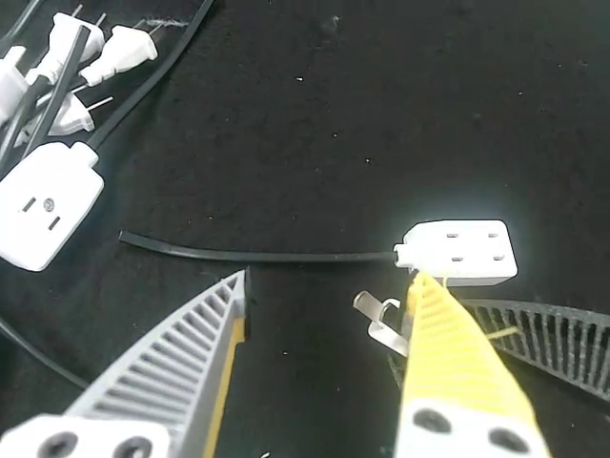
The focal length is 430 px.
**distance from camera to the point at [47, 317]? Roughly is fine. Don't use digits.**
Eighteen centimetres.

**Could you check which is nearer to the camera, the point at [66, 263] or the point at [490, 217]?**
The point at [66, 263].

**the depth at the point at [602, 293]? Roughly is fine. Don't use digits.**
Twenty-three centimetres.

